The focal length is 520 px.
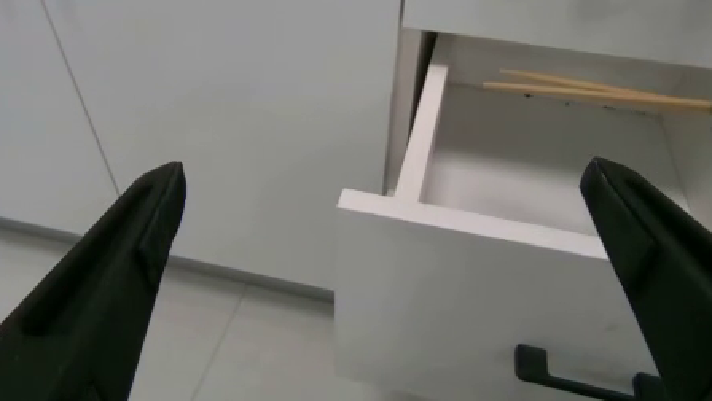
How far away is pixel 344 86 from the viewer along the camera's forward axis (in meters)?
0.545

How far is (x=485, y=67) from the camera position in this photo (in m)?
0.706

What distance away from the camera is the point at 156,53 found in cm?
57.4

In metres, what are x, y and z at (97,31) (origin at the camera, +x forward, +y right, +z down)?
(0.574, -0.285, -0.186)

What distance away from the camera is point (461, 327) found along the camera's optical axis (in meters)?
0.373

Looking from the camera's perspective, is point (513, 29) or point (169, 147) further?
point (169, 147)

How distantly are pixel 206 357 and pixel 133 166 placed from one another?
31.3cm

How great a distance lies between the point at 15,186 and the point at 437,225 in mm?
748

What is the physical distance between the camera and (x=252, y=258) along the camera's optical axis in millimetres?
762

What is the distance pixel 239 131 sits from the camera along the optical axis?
0.615m

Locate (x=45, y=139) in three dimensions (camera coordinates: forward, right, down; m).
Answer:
(0.705, -0.423, -0.083)

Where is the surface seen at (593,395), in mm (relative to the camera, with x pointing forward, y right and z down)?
(370, 168, 139)

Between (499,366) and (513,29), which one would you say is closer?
(499,366)

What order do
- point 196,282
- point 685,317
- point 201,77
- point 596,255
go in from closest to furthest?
1. point 685,317
2. point 596,255
3. point 201,77
4. point 196,282

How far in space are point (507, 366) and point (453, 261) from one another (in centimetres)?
12.2

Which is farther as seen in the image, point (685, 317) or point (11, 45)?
point (11, 45)

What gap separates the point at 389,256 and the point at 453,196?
25.8 cm

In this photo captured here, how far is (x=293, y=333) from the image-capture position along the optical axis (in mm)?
825

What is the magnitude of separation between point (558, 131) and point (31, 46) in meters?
0.646

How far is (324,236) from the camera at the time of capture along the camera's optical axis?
2.282 feet

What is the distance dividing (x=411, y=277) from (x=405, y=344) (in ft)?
0.273

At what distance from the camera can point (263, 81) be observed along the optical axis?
0.565m

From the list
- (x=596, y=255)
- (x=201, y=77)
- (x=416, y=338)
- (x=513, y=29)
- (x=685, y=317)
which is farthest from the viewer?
(x=201, y=77)
